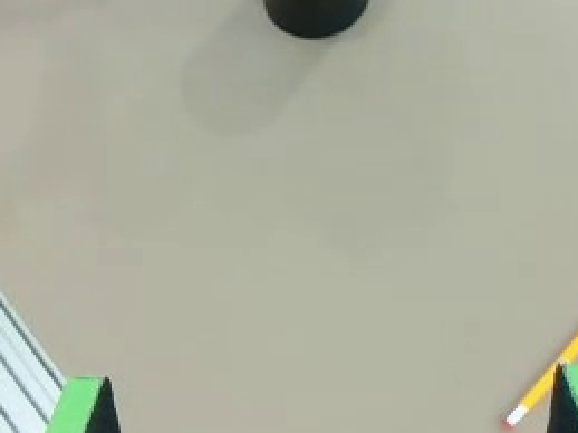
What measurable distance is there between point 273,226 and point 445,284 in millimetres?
124

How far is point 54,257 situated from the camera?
1.905ft

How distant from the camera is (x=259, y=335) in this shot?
54.3cm

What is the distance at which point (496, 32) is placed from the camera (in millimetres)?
568

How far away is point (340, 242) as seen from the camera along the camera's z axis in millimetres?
549

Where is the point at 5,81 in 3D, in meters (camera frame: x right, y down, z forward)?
(-0.231, -0.107, 0.624)

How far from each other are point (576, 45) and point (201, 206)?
0.971 ft

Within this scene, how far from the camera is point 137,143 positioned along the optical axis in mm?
592

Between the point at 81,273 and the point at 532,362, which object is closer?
the point at 532,362

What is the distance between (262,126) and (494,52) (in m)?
0.177

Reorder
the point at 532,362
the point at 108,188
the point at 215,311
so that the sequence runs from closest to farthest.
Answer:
the point at 532,362, the point at 215,311, the point at 108,188

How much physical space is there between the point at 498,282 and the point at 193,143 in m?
0.238

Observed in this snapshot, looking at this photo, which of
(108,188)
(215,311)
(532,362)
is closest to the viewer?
(532,362)

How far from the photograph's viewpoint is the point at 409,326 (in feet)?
1.733

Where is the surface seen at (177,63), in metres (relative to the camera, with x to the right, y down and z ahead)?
(-0.085, -0.115, 0.602)

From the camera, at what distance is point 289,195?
56.3 centimetres

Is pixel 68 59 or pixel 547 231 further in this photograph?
pixel 68 59

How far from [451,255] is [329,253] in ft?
0.272

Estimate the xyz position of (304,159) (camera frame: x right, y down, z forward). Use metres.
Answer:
(0.011, -0.040, 0.568)

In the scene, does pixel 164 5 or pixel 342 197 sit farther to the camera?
pixel 164 5

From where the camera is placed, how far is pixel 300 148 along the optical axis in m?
0.570

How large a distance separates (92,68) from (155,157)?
0.312 ft

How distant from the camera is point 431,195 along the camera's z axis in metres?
0.547
